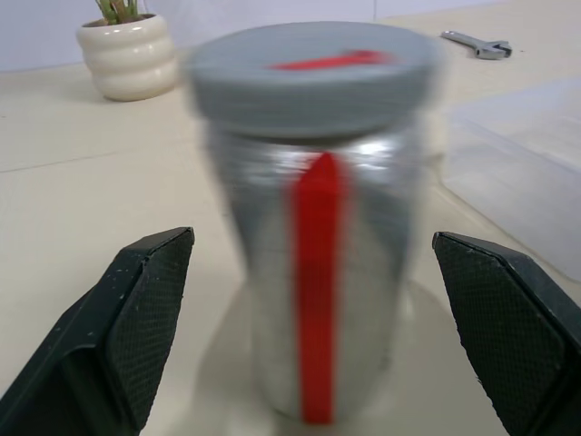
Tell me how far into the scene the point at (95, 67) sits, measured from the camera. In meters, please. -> 0.375 meters
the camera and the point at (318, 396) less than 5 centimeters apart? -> no
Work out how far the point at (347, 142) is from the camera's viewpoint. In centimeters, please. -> 6.5 centimeters
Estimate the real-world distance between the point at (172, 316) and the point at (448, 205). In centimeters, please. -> 18.1 centimeters
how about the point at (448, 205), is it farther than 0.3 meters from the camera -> no
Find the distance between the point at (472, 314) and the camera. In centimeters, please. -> 8.2 centimeters
